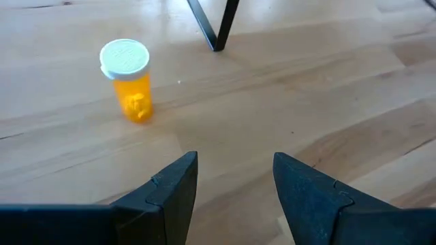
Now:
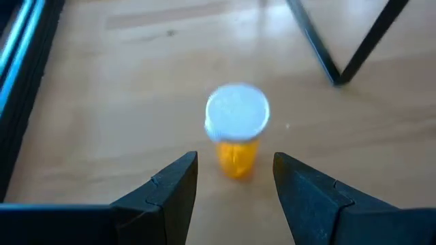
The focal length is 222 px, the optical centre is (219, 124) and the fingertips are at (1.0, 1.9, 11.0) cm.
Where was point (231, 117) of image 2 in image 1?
[121, 62]
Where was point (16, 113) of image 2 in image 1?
out of view
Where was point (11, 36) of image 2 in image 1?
out of view
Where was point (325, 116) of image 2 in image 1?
[207, 73]
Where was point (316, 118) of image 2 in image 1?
[200, 75]
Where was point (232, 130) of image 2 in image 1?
[122, 70]
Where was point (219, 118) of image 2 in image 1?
[111, 63]
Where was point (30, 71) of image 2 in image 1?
out of view
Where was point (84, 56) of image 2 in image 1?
out of view
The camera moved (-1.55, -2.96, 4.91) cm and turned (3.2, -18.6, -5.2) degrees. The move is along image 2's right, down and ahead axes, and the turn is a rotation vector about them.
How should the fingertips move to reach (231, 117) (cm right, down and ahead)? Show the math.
Same point in image 1: (121, 62)
Lens distortion: small
Corrected for the turn = (121, 62) rotated by (-3.2, 18.6, 5.2) degrees = (204, 75)
Parallax in y = 75 - 117 = -42 px
Pixels from centre = 75 - 124 = -49 px
Depth = (focal length * move down - pixels from centre * move ahead) / parallax = (222 * (-2.96) - (-49) * 4.91) / (-42) = (-657.12 - (-240.59)) / (-42) = -416.53 / (-42) = 9.9 cm
Right of the camera = (x - centre x) * depth / focal length = (231 - 219) * 9.9 / 222 = 0.5 cm
Down from the camera = (y - centre y) * depth / focal length = (117 - 124) * 9.9 / 222 = -0.3 cm
Offset = (right, down, depth) - fingertips = (0.5, -0.3, 9.9) - (1.0, 1.9, 11.0) = (-0.5, -2.2, -1.1) cm
Would the fingertips close on that exact spot? no
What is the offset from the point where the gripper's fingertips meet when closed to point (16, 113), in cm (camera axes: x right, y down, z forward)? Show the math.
Same point in image 1: out of view, so can't triangulate
Estimated depth ~ 16.5 cm
Right of the camera ~ -15.3 cm
Down from the camera ~ -0.8 cm
Offset = (right, down, depth) - fingertips = (-15.3, -0.8, 16.5) - (1.0, 1.9, 11.0) = (-16.3, -2.7, 5.5) cm
Would the fingertips close on that exact spot? no
